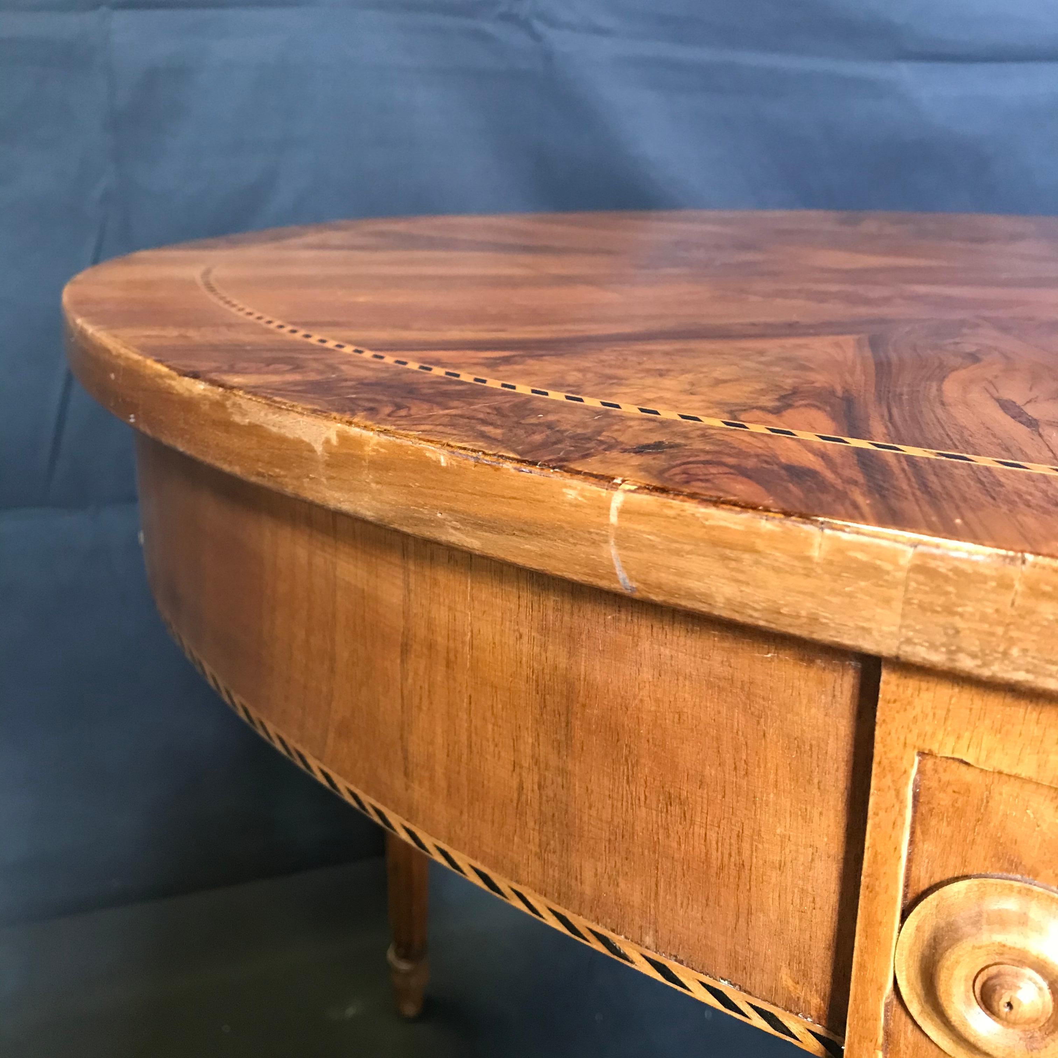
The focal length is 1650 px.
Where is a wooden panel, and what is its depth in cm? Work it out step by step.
Location: (542, 727)
Edge pixels: (145, 521), (854, 886)
Apparent span = √((854 − 145)² + (886 − 521)²) = 797 px
Real span ≈ 27.0 cm
Distance from the camera = focal length × real span ÷ apparent span = 1650 × 27.0 ÷ 797 = 55.9 cm
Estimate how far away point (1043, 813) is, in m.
0.484
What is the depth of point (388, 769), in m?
0.616
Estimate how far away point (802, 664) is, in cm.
50.4
